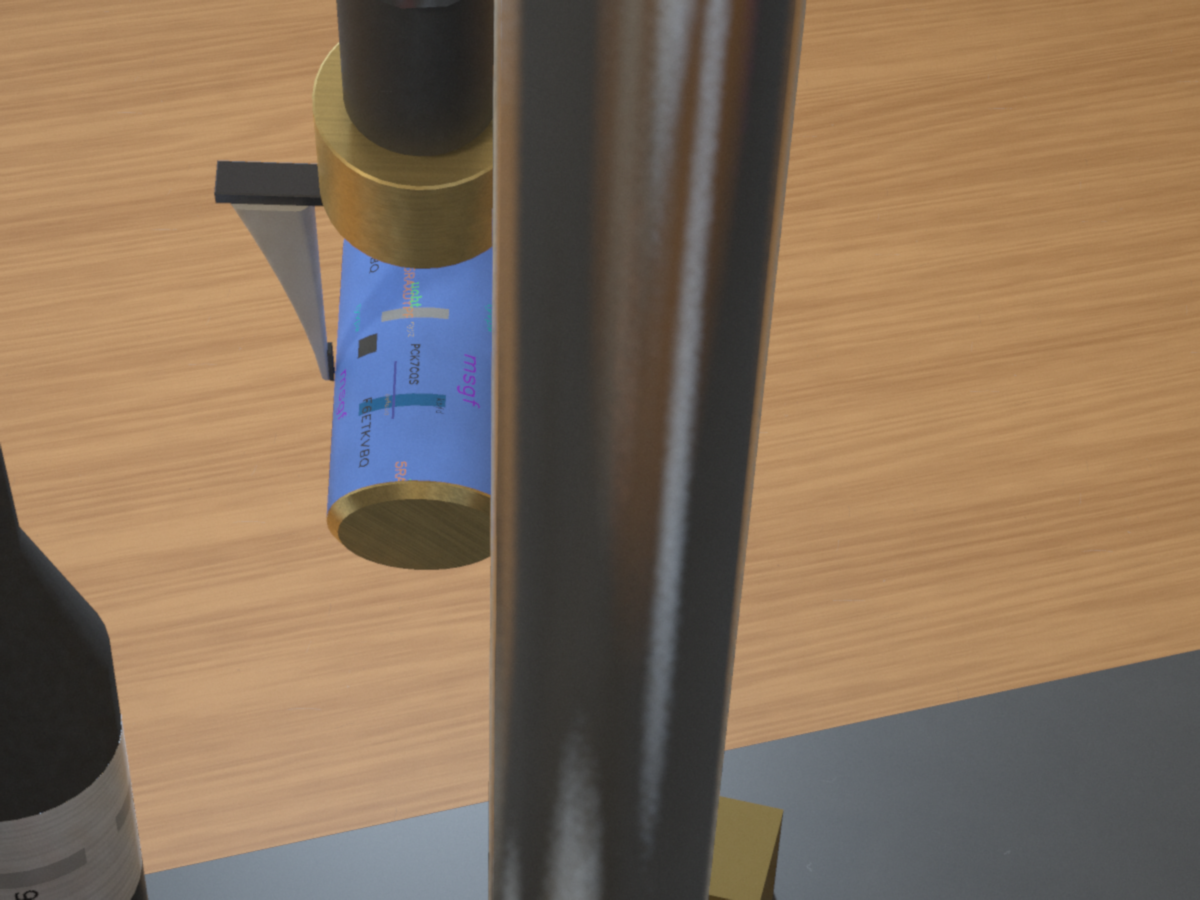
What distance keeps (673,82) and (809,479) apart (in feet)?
5.59

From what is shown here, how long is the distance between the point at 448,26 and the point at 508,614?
0.21m

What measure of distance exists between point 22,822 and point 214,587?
3.916 feet

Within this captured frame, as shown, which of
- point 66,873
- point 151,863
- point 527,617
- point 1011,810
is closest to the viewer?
point 527,617

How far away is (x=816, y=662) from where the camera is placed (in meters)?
1.88

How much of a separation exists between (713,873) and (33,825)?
25.7 cm

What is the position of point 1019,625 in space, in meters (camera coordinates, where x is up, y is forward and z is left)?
(-0.146, 1.924, -0.350)

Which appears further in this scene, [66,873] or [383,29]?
[66,873]

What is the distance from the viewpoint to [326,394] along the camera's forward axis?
213.6 centimetres

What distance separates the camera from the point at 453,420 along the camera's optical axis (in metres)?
0.79

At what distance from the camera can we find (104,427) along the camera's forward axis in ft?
6.86

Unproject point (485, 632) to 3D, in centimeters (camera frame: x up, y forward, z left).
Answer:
(-15.0, 189.9, 9.4)

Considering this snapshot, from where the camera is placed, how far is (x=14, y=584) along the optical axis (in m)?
0.71

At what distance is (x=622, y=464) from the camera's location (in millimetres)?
423

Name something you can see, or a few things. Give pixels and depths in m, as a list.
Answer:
- can (412, 413): 0.787 m

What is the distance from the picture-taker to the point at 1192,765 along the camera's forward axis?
38.65 inches

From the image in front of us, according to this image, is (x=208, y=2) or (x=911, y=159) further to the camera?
(x=208, y=2)

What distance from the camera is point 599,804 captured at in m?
0.49
